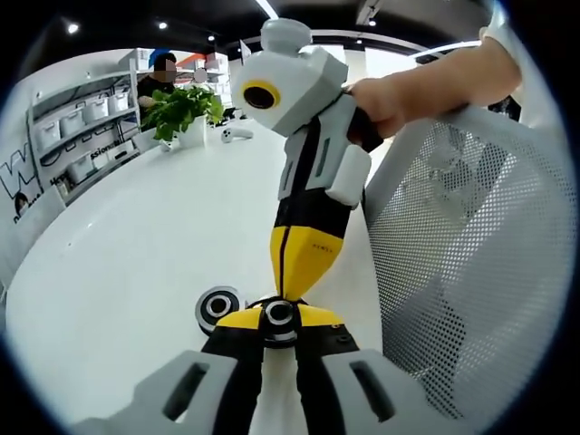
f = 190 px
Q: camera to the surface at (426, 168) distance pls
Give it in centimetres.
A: roughly 17.9 cm
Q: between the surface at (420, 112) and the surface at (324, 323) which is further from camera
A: the surface at (420, 112)
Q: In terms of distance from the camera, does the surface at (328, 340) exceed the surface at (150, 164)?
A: no
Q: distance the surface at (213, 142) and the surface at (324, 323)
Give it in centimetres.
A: roughly 80.7 cm
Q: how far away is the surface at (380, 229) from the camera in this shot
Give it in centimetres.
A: roughly 22.8 cm
